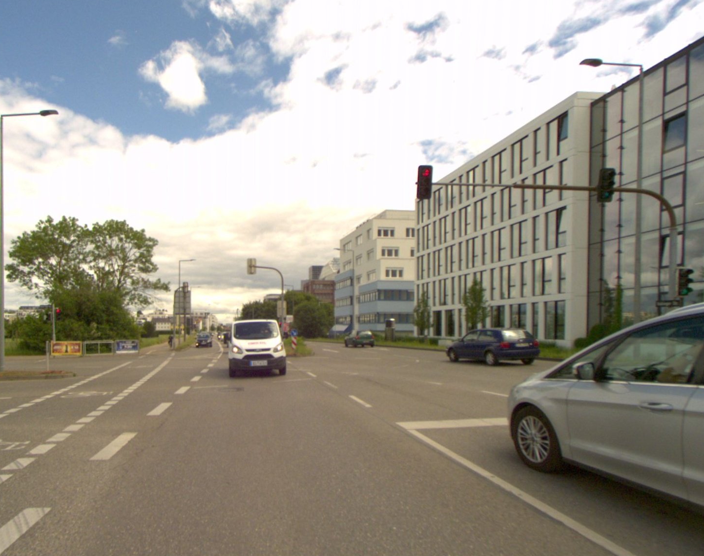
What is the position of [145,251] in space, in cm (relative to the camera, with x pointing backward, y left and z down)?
(-4487, 2232, -305)

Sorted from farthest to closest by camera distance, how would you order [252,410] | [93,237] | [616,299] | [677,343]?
1. [93,237]
2. [616,299]
3. [252,410]
4. [677,343]

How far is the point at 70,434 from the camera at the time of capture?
252 inches

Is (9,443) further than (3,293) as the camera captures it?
No

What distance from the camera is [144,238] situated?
137ft

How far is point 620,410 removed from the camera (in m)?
4.05

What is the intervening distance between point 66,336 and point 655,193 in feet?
114

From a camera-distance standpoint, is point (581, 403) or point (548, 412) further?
point (548, 412)

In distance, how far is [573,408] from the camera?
4.47 metres

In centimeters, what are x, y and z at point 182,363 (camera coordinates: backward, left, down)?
(-2187, 901, 443)

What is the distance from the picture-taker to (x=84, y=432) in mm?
6606

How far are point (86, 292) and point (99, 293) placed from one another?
156 centimetres

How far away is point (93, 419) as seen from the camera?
25.2ft

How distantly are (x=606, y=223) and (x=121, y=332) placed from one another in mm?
38649

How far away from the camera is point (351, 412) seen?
28.3ft

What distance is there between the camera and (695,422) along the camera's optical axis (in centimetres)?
343

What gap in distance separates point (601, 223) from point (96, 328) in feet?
128

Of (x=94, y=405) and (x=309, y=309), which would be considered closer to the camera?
(x=94, y=405)

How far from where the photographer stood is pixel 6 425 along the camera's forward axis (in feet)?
23.2

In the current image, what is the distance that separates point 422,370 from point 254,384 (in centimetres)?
670

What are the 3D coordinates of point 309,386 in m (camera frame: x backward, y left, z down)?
(-12.54, 1.28, 3.09)

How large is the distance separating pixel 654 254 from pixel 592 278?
3.61 m

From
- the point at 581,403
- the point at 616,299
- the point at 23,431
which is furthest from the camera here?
the point at 616,299
